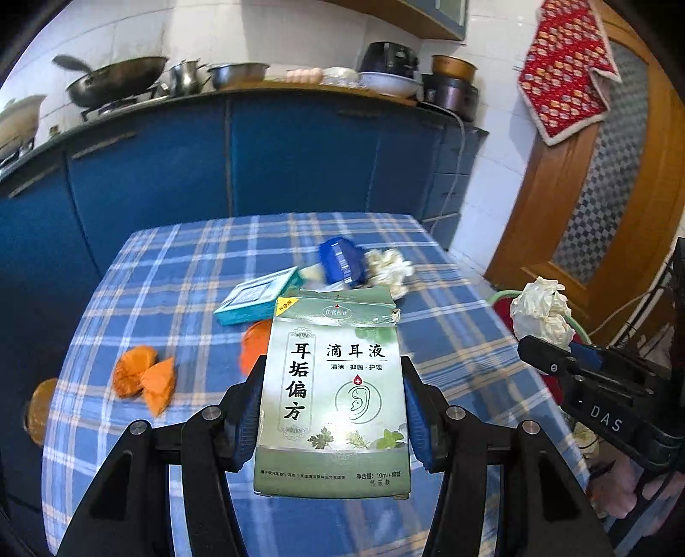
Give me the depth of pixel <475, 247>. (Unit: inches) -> Approximately 54.5 in
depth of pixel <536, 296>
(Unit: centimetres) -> Approximately 14.8 cm
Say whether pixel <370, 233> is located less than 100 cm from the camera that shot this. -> Yes
